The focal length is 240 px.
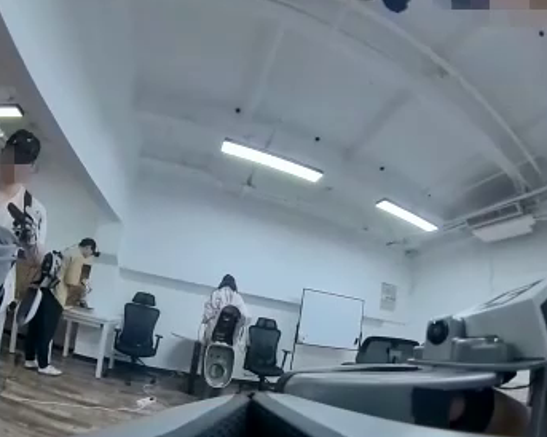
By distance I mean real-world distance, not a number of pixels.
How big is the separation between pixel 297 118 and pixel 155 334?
10.380 ft

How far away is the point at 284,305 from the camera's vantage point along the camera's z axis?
339.3cm

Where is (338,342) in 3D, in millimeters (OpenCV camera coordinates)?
(1031, 1813, 3244)

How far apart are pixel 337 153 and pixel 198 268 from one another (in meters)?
2.37

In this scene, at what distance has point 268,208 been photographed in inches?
150.20

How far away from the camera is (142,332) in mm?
2437

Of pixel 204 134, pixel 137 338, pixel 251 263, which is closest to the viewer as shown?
pixel 137 338

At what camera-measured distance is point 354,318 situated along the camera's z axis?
3465 millimetres

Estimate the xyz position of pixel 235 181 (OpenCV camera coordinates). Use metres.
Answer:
(-0.527, -0.533, 3.407)

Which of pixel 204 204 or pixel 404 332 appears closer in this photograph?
pixel 204 204

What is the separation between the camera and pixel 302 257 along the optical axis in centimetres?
373.1

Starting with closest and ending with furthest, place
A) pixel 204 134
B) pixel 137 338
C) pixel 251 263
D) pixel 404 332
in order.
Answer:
1. pixel 137 338
2. pixel 204 134
3. pixel 251 263
4. pixel 404 332

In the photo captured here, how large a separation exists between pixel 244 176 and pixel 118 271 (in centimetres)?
219.2

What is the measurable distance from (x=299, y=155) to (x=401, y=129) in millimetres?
1223

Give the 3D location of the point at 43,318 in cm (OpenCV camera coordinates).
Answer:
(-232.8, 86.6, 165.3)

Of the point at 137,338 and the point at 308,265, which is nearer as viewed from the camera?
the point at 137,338

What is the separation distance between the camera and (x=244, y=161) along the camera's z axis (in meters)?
3.35

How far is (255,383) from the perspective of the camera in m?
2.76

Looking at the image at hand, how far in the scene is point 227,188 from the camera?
11.727ft

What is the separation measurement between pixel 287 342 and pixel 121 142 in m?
3.39

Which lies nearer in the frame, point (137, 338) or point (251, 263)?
point (137, 338)

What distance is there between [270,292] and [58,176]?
12.048 feet

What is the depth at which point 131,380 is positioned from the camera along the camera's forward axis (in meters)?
1.97
